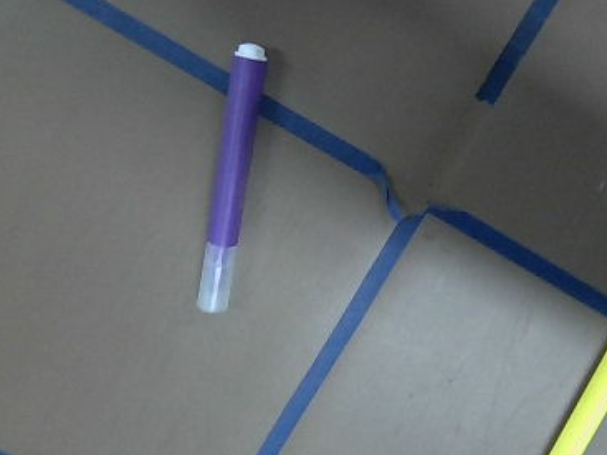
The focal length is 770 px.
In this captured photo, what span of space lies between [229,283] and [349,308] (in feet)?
0.20

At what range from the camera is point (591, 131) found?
35.8 centimetres

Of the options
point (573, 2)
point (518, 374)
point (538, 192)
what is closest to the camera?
point (573, 2)

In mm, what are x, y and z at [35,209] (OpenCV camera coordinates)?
(-129, -9, 387)

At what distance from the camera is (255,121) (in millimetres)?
365

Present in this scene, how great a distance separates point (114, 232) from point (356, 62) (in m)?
0.14

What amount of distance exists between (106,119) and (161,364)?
0.418ft

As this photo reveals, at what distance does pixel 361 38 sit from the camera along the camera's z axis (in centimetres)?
35.5

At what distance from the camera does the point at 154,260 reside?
39.0 cm

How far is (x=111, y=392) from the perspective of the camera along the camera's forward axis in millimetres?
411

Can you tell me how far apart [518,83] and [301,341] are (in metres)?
0.17

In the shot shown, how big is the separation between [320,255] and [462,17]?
13.3 cm

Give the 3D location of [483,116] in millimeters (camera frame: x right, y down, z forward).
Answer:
(86, -53, 360)

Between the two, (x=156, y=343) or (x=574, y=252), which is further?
(x=156, y=343)

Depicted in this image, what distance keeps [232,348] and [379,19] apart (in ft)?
0.59

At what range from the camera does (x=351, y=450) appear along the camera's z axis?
41.2cm

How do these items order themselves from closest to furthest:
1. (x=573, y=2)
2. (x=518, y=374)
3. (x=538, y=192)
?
(x=573, y=2), (x=538, y=192), (x=518, y=374)

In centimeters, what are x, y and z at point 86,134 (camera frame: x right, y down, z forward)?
(-10.2, -4.4, 37.6)

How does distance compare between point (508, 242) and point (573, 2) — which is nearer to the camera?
point (573, 2)

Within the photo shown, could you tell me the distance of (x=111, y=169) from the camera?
380mm

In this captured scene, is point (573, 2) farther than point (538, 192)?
No

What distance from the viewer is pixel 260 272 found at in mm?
388

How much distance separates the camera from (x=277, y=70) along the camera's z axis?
1.187 feet
